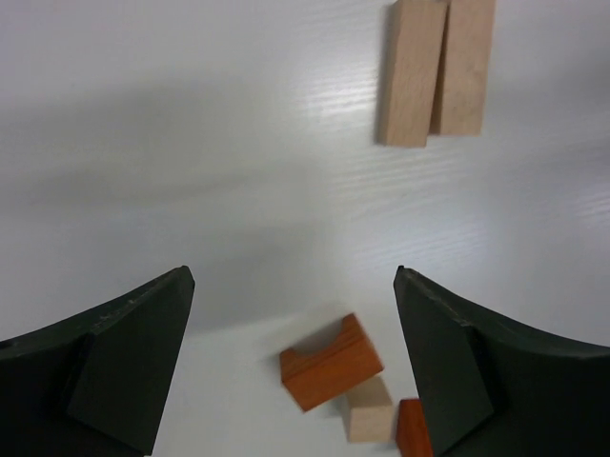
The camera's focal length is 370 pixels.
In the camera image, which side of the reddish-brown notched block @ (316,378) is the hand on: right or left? left
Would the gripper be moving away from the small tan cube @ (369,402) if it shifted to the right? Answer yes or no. no
